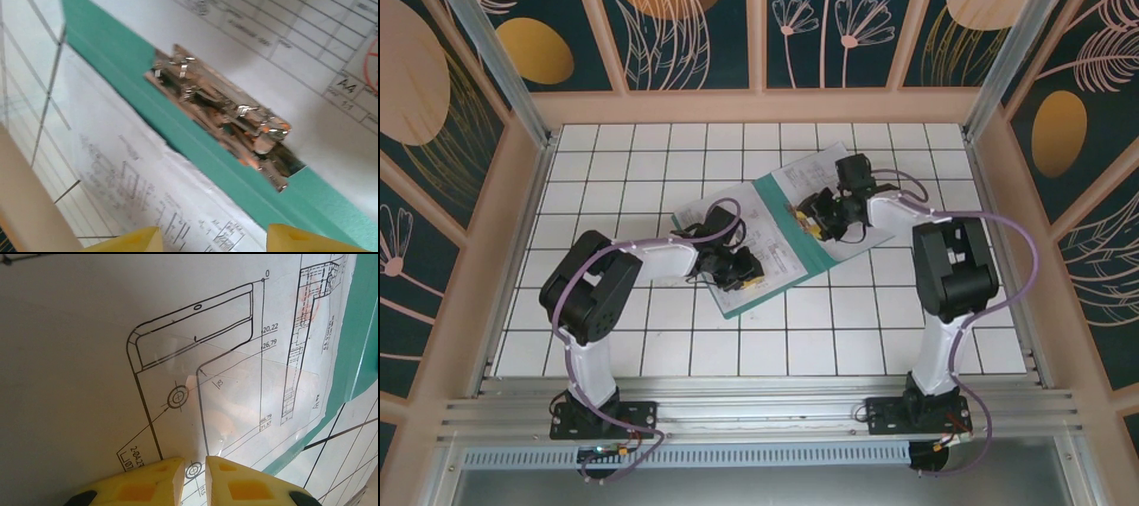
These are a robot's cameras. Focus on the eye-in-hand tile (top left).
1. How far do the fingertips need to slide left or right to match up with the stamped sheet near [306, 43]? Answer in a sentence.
In the left-right direction, the stamped sheet near [306, 43] is displaced from the claw by 3.3 cm right.
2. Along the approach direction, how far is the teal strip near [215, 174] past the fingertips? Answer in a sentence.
Depth-wise, along the approach, the teal strip near [215, 174] lies in front of the fingers by 6.5 cm.
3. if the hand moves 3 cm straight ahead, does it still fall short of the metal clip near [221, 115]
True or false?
True.
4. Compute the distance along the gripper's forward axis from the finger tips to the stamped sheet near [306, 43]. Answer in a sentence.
The axial distance from the jaws to the stamped sheet near [306, 43] is 3.1 cm.
